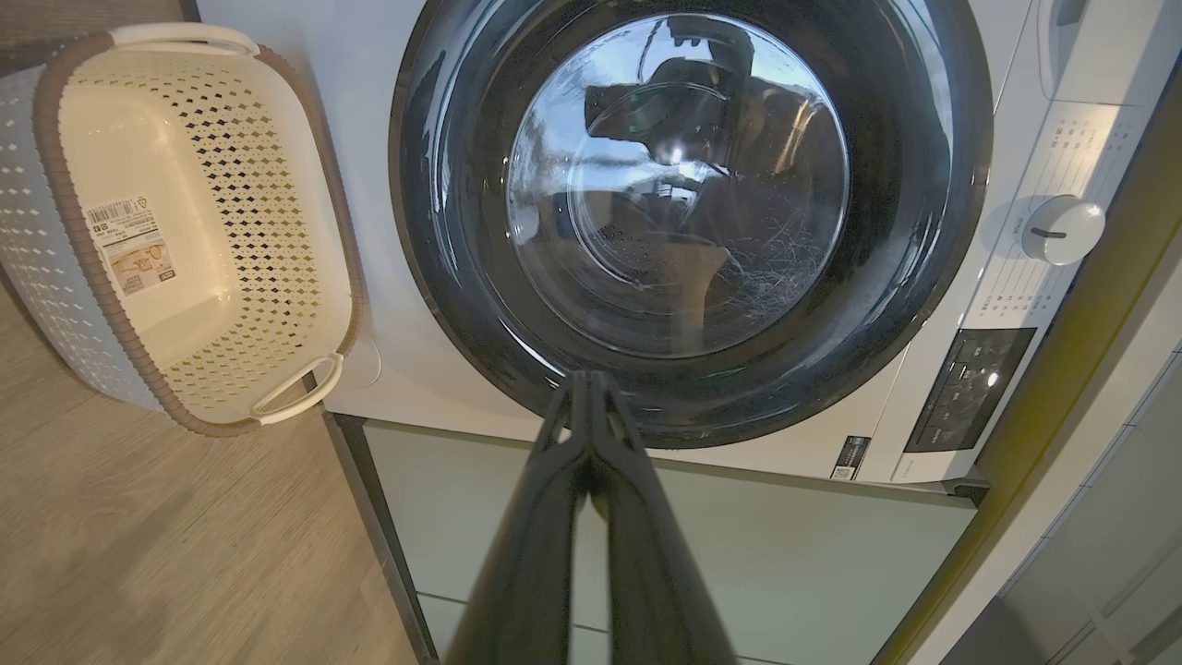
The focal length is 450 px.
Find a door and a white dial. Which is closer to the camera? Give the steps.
Door: pixel (433, 231), depth ≈ 42.5 cm
White dial: pixel (1062, 228), depth ≈ 33.2 cm
Depths: 33.2 < 42.5
Closer: white dial
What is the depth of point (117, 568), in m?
0.39
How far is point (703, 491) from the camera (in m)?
0.54
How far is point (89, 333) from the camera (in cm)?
29.5
